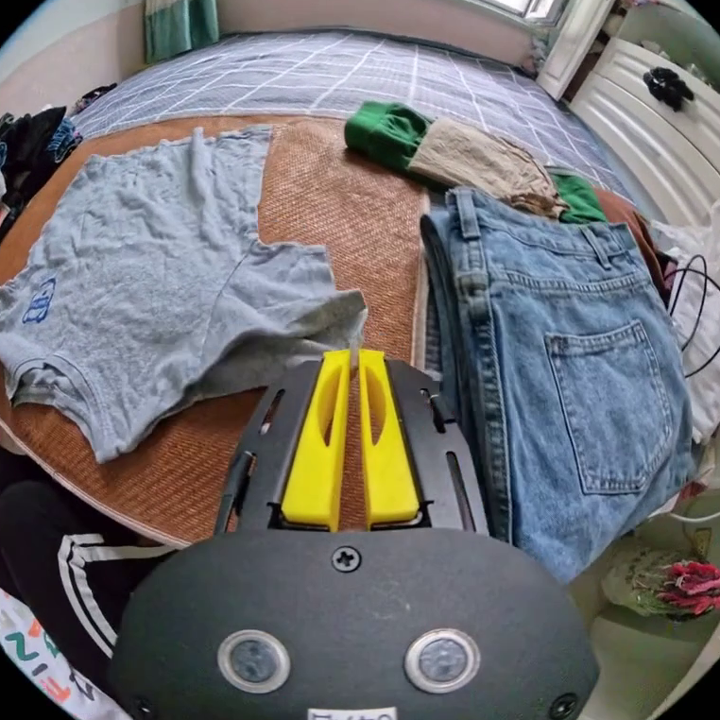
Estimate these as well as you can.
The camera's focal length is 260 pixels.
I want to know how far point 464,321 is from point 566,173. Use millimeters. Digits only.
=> 528
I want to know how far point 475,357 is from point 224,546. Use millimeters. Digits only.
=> 198
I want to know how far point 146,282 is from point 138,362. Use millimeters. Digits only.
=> 100
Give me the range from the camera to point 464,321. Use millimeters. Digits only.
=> 211
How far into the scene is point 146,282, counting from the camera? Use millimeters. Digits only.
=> 253
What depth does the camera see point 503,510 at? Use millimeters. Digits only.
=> 156
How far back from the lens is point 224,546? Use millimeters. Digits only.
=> 45
